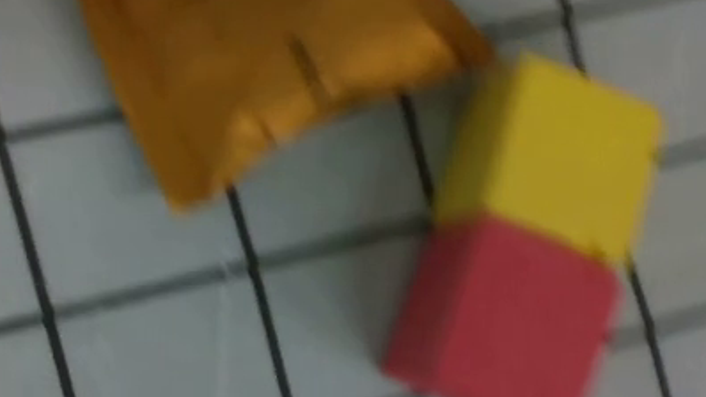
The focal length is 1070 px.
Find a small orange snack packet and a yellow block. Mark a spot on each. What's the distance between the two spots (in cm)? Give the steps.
Small orange snack packet: at (266, 39), depth ≈ 24.7 cm
Yellow block: at (550, 153), depth ≈ 24.0 cm
Difference across the image ≈ 6.9 cm
Depth difference = 24.7 - 24.0 = 0.7 cm
Total distance = √(difference across the image² + depth difference²) = √(6.9² + 0.7²) = 6.9 cm
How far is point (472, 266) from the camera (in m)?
0.234
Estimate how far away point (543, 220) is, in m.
0.239
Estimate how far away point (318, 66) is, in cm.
24.6
